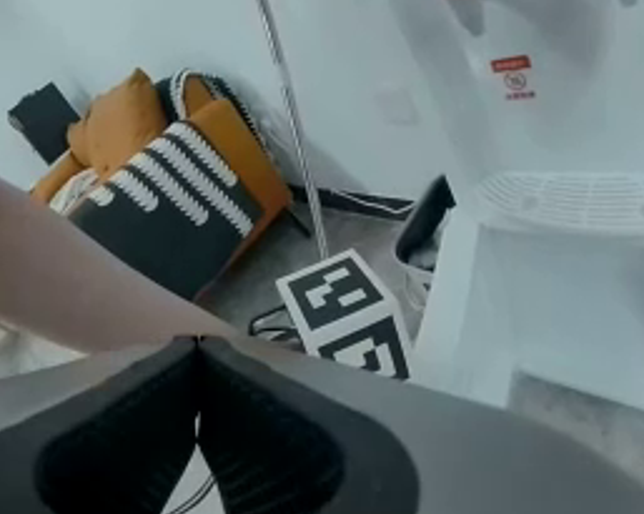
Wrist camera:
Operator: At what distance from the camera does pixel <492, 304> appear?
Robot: 58.3 cm.
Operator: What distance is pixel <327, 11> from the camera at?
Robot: 63.2 cm.
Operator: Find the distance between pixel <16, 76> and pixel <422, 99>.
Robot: 317.1 cm.
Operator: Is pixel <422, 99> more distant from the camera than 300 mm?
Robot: Yep.
